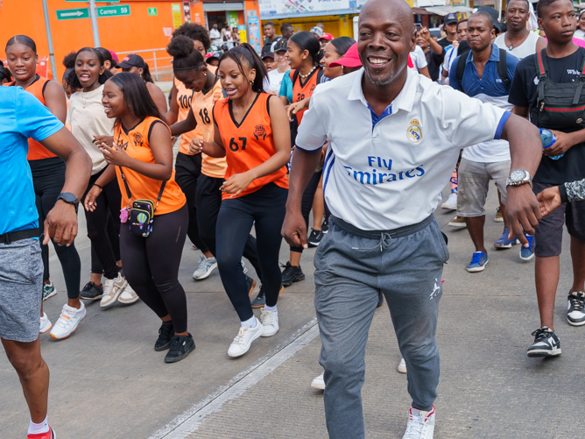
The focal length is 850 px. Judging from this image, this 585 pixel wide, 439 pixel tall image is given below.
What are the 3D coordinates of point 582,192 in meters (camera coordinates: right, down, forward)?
(1.26, -0.12, 3.57)

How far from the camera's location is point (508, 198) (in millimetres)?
2938

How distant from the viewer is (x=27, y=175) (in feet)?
12.4

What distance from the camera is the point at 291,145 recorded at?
553 cm

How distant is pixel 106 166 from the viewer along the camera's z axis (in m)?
6.12

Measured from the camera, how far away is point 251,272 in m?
7.23

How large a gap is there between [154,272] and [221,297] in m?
1.36

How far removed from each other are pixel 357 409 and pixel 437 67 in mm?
10739

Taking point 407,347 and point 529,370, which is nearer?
point 407,347

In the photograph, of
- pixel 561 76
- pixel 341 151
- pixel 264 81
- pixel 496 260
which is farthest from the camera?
pixel 496 260

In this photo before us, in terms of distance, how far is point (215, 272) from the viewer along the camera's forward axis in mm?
7224

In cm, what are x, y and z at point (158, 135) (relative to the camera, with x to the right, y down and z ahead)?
(-78, -49, 504)

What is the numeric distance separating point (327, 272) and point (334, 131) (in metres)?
0.54

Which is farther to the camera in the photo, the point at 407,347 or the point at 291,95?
the point at 291,95

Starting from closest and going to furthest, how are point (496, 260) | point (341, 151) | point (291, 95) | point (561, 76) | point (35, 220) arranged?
point (341, 151) → point (35, 220) → point (561, 76) → point (496, 260) → point (291, 95)

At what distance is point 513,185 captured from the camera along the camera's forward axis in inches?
116

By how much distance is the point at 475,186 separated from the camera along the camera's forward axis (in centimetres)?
635

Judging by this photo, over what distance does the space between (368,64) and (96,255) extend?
3.98 meters

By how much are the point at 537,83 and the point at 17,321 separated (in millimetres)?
3008

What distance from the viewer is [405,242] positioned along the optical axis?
3182 millimetres

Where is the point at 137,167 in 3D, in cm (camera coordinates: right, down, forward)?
(-85, -29, 481)

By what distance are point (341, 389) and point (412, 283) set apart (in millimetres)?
483

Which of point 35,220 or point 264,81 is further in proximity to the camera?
point 264,81
